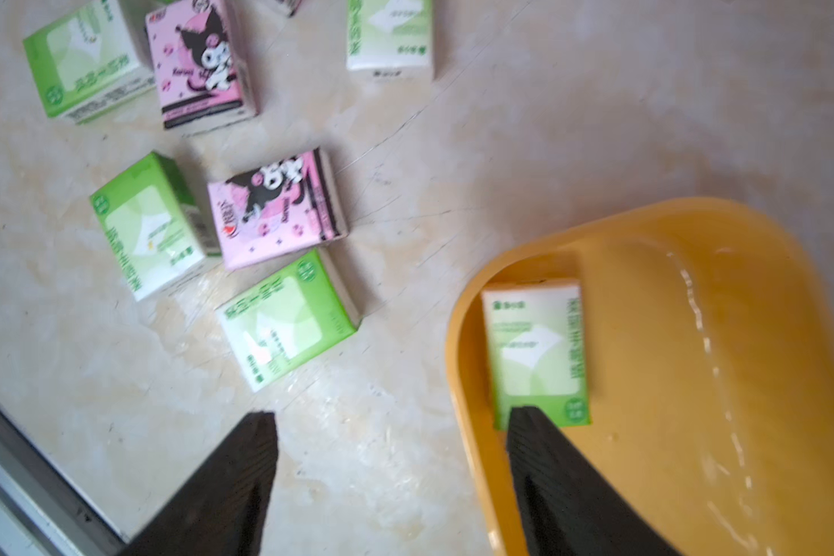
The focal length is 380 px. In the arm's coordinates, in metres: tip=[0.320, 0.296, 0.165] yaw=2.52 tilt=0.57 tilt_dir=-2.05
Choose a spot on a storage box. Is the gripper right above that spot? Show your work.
Storage box: pixel (784, 388)
Going straight down, the gripper lands at: (408, 334)
Gap right in the picture: about 0.183 m
Gap up in the picture: about -0.014 m
Picture right, in the arm's axes = (cos(yaw), sin(yaw)) = (cos(2.52), sin(2.52)) = (-0.813, 0.582)
Picture up, in the arm's axes = (-sin(yaw), cos(yaw)) = (-0.582, -0.813)
Move = gap right * picture right + gap up * picture up = 0.183 * (-0.813, 0.582) + (-0.014) * (-0.582, -0.813) = (-0.141, 0.118) m
Goal = tip + move = (0.320, 0.296) + (-0.141, 0.118) = (0.179, 0.414) m
Length of the move = sqrt((-0.141)^2 + 0.118^2) = 0.184 m
Lined up (within 0.02 m)? 0.184 >= 0.02, so no
